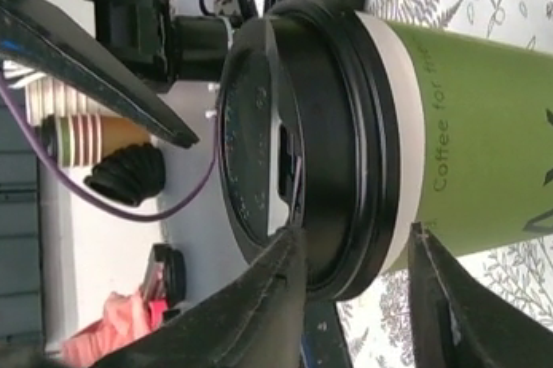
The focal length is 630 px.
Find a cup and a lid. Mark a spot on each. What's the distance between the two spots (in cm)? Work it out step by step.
Cup: at (367, 125), depth ≈ 15.2 cm
Lid: at (309, 155), depth ≈ 14.9 cm
Offset in the image plane ≈ 1.5 cm
Depth offset = 15.2 - 14.9 = 0.3 cm
Distance = √(offset in the image plane² + depth offset²) = √(1.5² + 0.3²) = 1.5 cm
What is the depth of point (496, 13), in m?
0.28
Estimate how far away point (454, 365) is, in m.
0.08
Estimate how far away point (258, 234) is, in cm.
19.4
